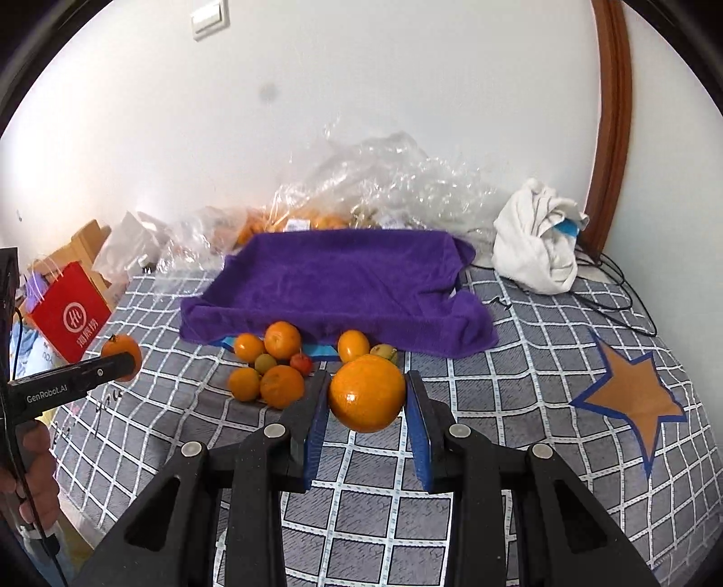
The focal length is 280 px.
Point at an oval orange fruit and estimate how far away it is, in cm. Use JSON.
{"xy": [367, 392], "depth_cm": 9.8}
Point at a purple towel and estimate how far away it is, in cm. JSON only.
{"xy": [385, 284], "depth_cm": 36.9}
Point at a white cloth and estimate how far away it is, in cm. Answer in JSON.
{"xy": [533, 253], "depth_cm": 31.1}
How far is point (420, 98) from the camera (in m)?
0.39
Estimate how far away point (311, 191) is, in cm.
50.1
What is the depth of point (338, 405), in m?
0.10
